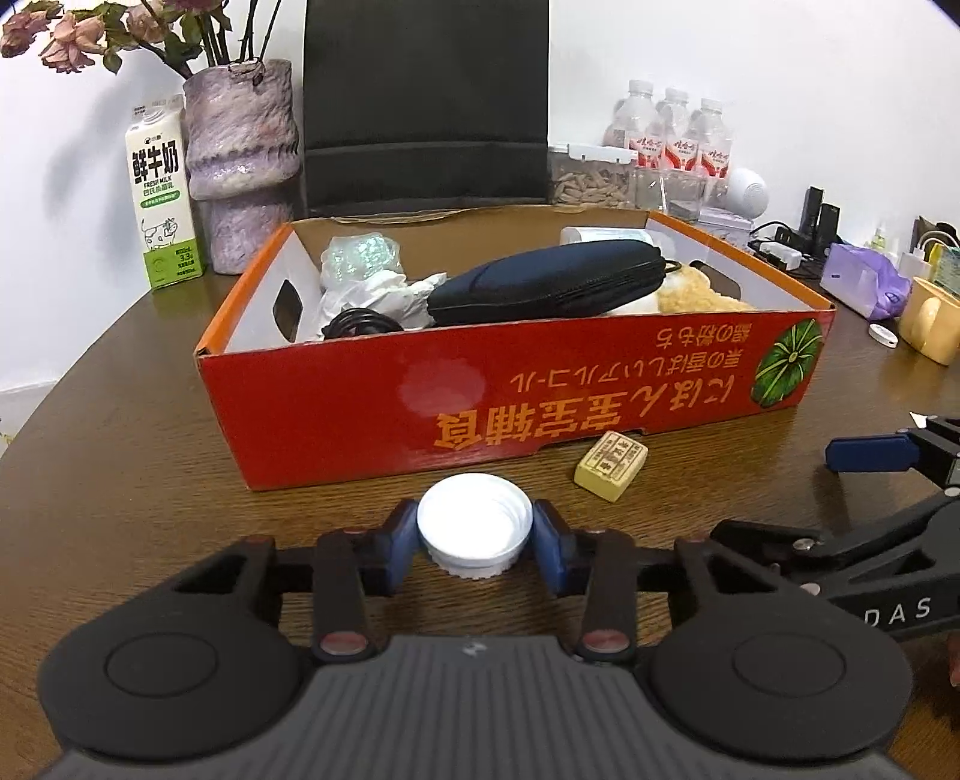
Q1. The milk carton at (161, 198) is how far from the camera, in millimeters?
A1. 385 mm

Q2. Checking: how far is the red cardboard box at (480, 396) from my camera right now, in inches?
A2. 6.9 in

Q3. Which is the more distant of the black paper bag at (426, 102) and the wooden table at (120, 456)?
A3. the black paper bag

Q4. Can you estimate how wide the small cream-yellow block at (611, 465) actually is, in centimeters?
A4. 2.4 cm

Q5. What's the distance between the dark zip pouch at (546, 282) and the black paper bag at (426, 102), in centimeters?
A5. 35.2 cm

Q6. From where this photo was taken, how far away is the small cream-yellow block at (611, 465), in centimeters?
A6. 18.4 cm

